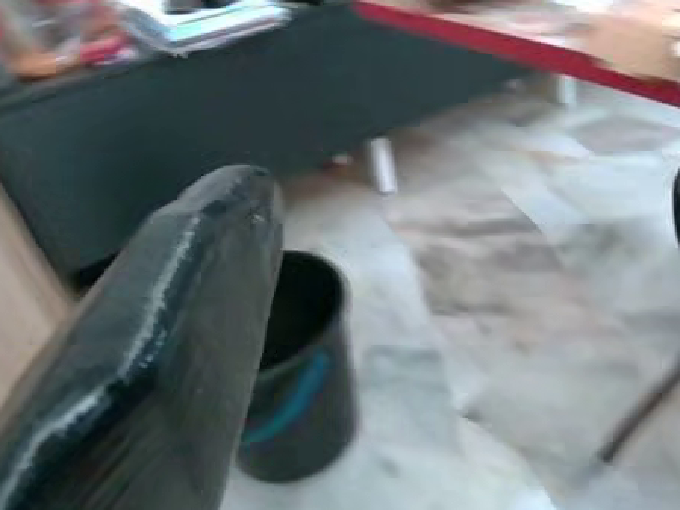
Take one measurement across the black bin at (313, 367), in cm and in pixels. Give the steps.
Real size ≈ 33.5 cm
Endpoints: (288, 479), (336, 270)
Size in pixels = √((336 − 288)² + (479 − 270)²) = 214 px
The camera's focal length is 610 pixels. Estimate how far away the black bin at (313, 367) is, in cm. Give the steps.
Depth = focal length × real size ÷ size in pixels = 610 × 33.5 ÷ 214 = 95.5 cm
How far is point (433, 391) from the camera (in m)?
1.07
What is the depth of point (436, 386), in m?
1.08
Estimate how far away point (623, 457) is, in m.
0.93
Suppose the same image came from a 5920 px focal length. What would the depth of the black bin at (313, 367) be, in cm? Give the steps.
Depth = focal length × real size ÷ size in pixels = 5920 × 33.5 ÷ 214 = 926.7 cm
